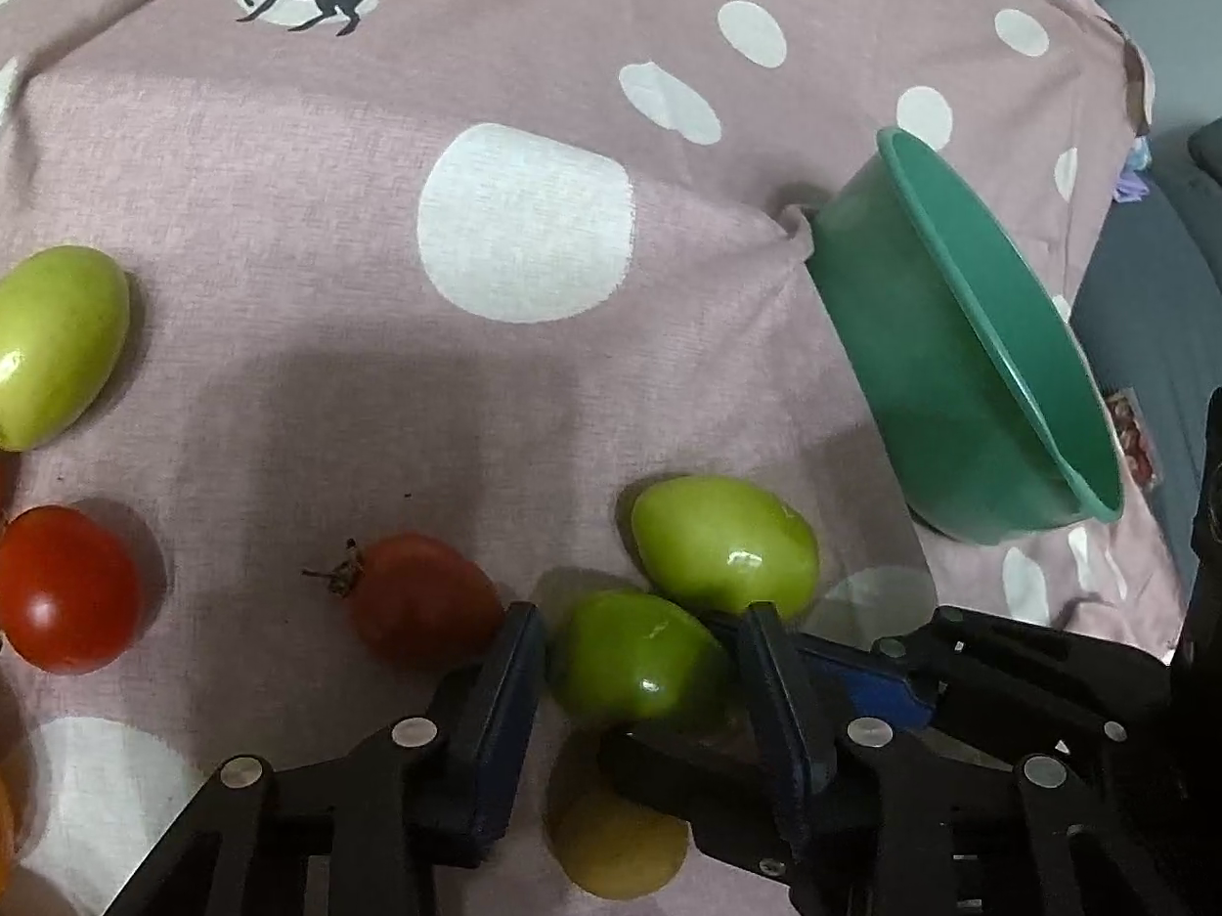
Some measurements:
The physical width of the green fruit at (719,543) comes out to 3 cm.
